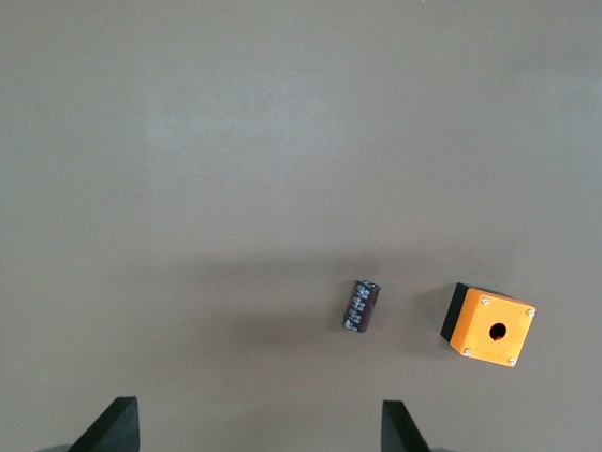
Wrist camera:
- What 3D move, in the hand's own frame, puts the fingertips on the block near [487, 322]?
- It's 24.8 centimetres right, 5.4 centimetres down and 32.2 centimetres forward.
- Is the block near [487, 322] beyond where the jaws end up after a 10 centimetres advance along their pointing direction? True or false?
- True.
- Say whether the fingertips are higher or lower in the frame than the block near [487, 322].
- The fingertips are lower in the frame.
